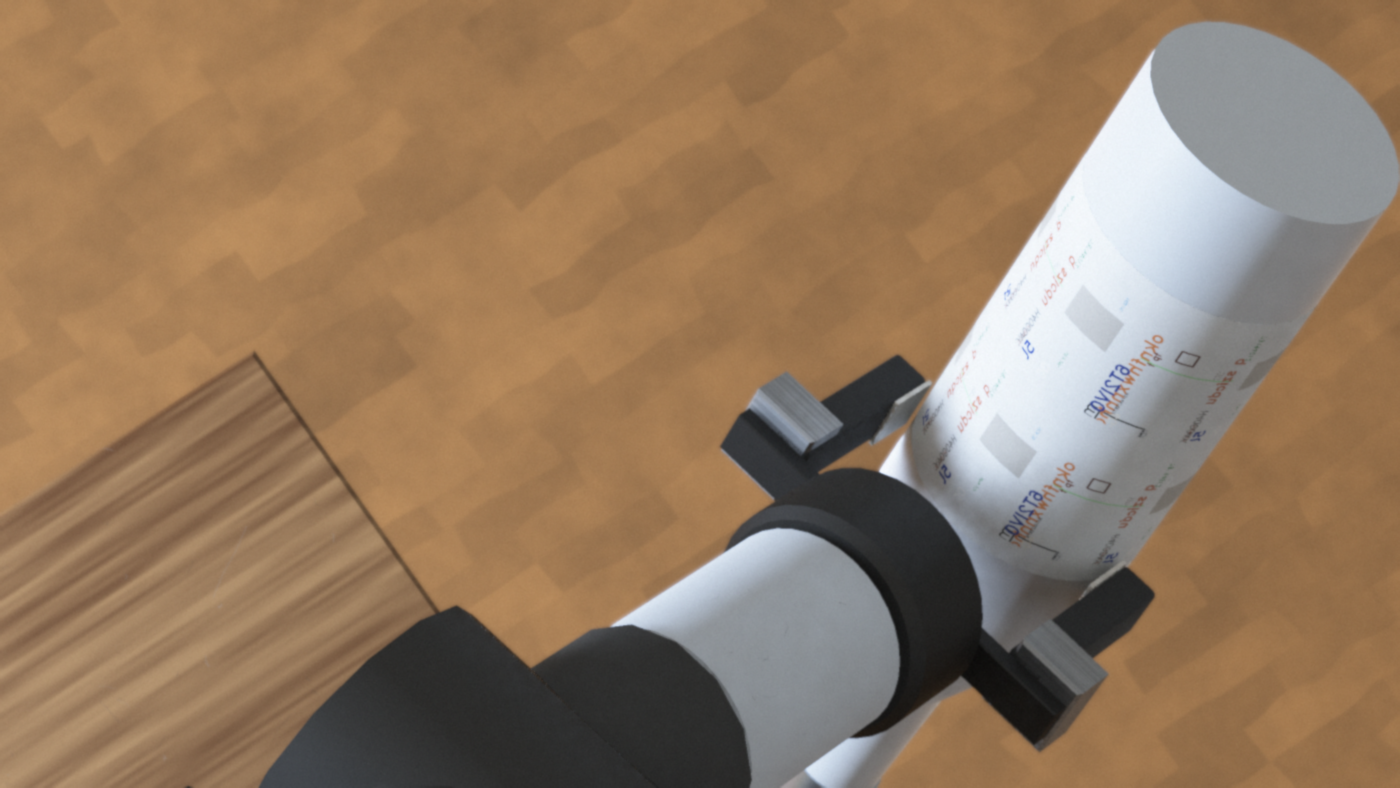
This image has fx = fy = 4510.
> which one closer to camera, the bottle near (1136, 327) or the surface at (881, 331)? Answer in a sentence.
Looking at the bottle near (1136, 327) and the surface at (881, 331), the camera sits closer to the bottle near (1136, 327).
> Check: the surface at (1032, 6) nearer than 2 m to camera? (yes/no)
No.
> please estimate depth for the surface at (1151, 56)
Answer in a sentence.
In camera coordinates, the surface at (1151, 56) has a depth of 1.22 m.
